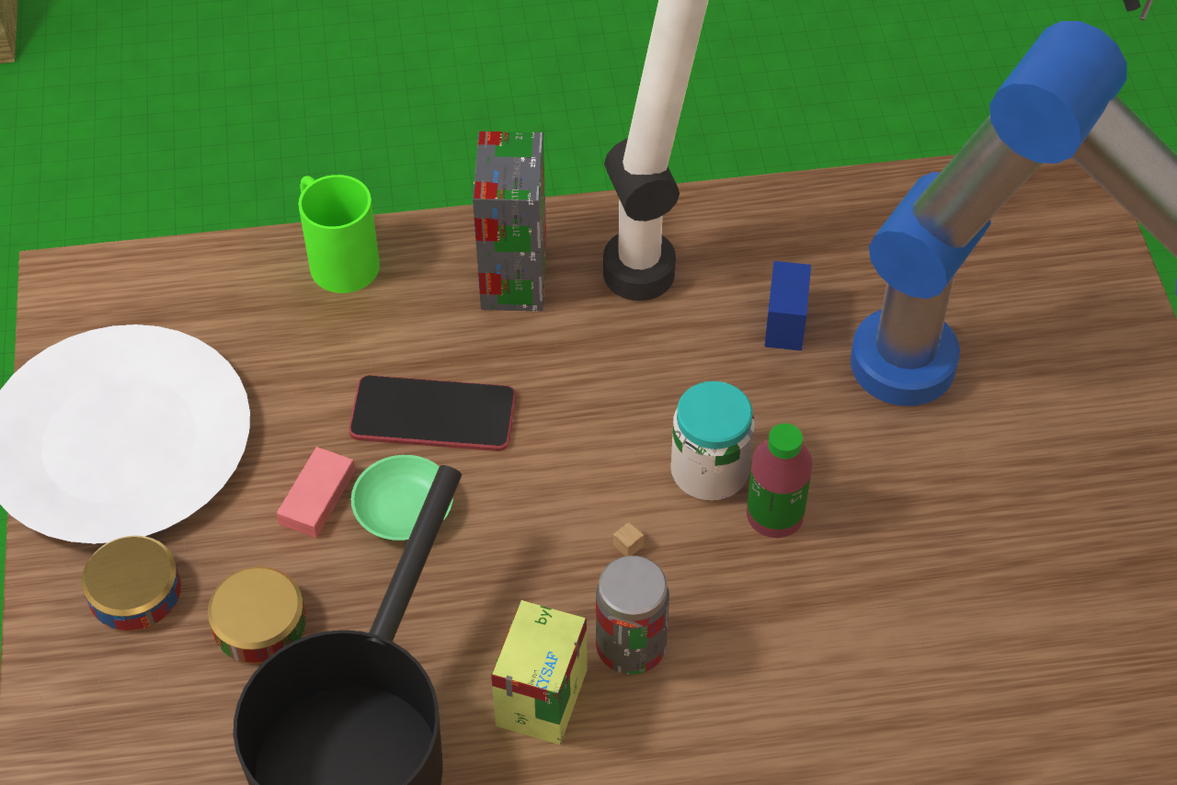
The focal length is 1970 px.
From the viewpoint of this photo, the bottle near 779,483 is 1.77 m away.
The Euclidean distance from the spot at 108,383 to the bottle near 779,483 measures 0.68 m.
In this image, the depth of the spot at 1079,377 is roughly 1.95 m.
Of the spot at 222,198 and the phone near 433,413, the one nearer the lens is the phone near 433,413.
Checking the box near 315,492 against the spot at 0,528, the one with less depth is the box near 315,492.
